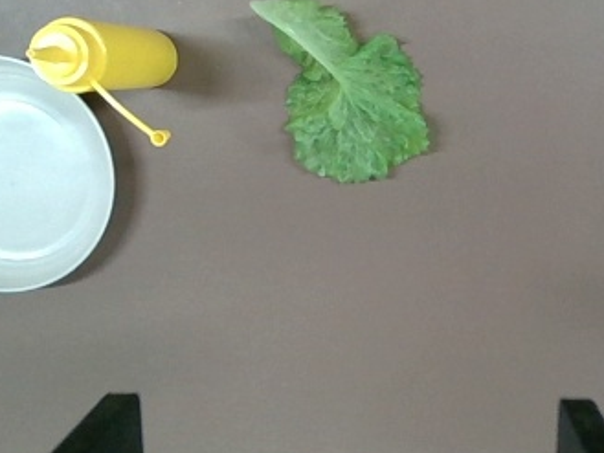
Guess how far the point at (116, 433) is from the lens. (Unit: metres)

0.148

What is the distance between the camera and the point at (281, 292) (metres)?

0.626

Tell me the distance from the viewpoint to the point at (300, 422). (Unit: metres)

0.652

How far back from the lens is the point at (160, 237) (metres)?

0.634

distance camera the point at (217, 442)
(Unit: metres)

0.670

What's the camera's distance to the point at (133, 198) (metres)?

0.630

